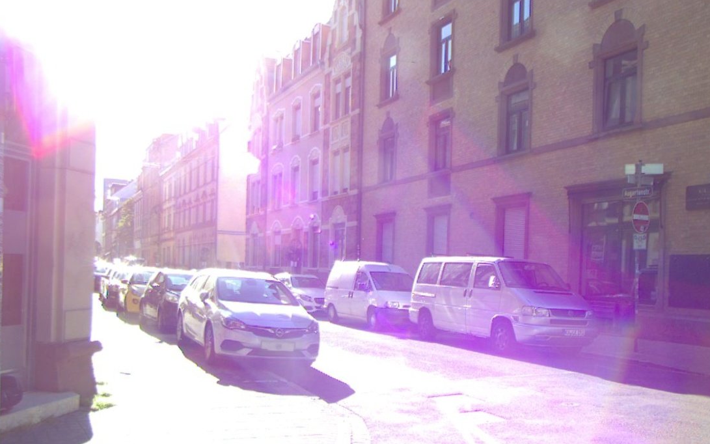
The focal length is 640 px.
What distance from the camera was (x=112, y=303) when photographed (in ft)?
74.9

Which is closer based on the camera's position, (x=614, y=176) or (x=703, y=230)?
(x=703, y=230)

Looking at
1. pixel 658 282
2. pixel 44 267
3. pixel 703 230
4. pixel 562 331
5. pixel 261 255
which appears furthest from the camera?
pixel 261 255

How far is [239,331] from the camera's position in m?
9.51

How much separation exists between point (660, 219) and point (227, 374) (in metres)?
10.5

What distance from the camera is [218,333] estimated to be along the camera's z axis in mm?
9550

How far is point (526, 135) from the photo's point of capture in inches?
732

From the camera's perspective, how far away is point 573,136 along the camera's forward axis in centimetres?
1691

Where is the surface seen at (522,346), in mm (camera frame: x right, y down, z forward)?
(3480, 2503, 13231)

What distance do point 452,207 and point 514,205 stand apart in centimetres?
303

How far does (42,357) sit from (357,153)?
2273 cm

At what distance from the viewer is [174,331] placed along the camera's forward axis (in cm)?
1245

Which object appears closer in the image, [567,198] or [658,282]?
[658,282]

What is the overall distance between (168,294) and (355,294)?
5.47 metres

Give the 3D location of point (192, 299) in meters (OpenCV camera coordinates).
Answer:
(-2.87, 1.32, 11.24)

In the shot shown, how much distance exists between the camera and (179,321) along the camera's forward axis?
39.8 ft

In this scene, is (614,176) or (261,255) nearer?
(614,176)

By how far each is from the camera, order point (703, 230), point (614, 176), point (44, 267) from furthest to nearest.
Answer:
point (614, 176) > point (703, 230) > point (44, 267)

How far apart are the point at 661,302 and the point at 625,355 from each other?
3.01 metres

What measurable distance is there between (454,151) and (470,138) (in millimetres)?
881

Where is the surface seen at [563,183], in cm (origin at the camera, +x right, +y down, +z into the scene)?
(547, -96, 1694)

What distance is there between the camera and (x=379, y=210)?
2611 cm

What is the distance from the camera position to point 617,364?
10684 millimetres
